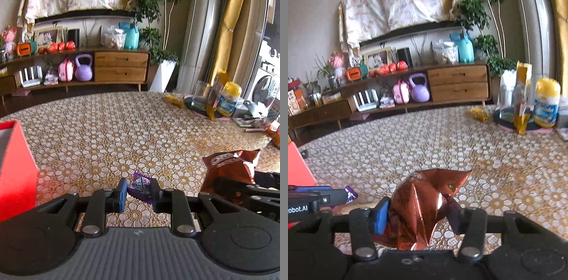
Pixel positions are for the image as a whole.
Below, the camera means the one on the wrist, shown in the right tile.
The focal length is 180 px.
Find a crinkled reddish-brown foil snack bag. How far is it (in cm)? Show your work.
Pixel: (422, 204)
Endpoints: (395, 190), (443, 218)
Span in pixels = √((443 − 395)² + (218 − 190)²) = 56 px
Physical span ≈ 4.0 cm
Depth = focal length × physical span / span in pixels = 180 × 4.0 / 56 = 12.9 cm
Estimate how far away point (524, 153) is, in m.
0.291
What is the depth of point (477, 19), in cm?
108.2
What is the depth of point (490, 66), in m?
1.230
